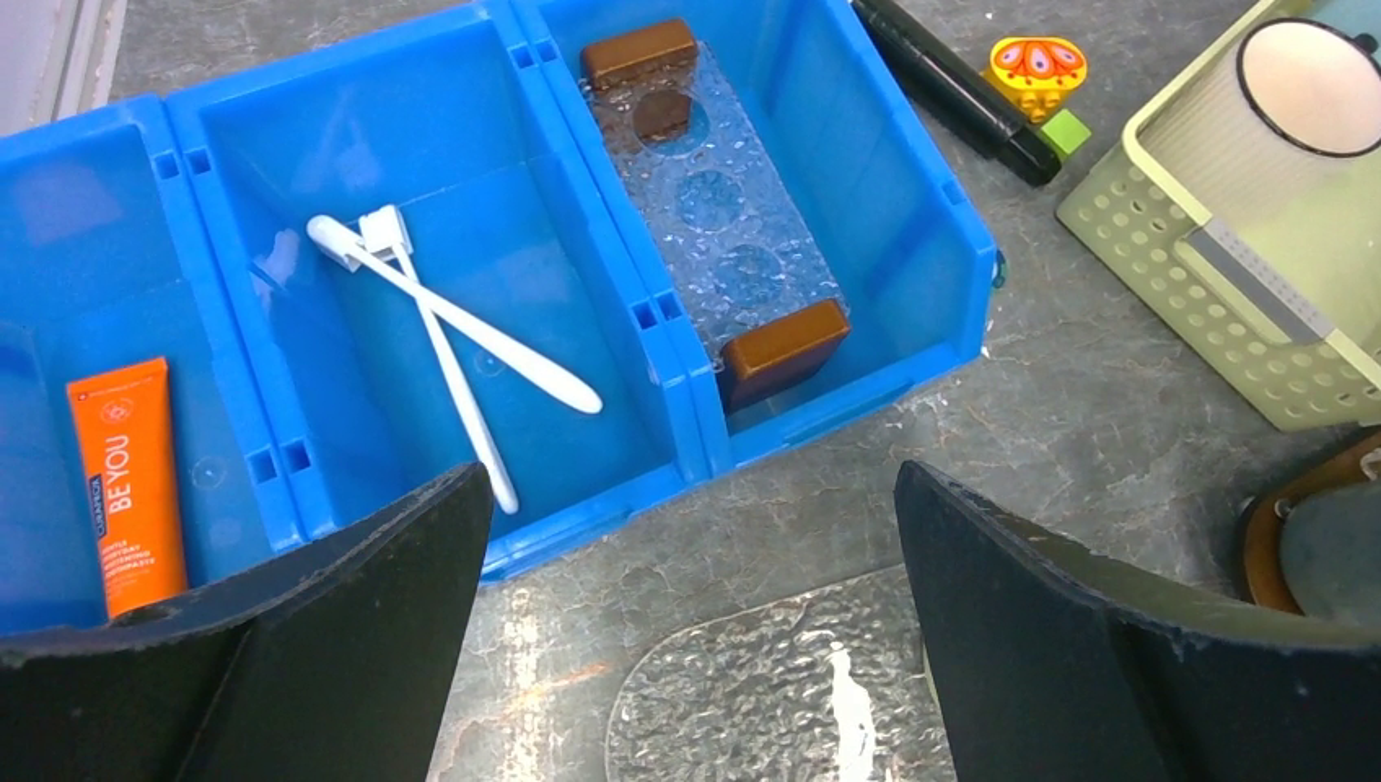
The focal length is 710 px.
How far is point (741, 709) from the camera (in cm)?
35.3
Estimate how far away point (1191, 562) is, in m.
0.394
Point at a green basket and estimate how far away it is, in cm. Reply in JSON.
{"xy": [1267, 294], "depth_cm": 35.1}
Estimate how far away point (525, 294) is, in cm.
39.7
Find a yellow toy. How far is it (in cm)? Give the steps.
Location: (1038, 65)
Edge pixels: (1007, 39), (1066, 98)
Span in pixels = √((1066 − 1007)² + (98 − 39)²) = 83 px
Physical span ≈ 5.2 cm
Depth = focal length × physical span ÷ span in pixels = 710 × 5.2 ÷ 83 = 44.5 cm
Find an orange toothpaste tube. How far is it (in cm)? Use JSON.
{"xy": [122, 414], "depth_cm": 34.6}
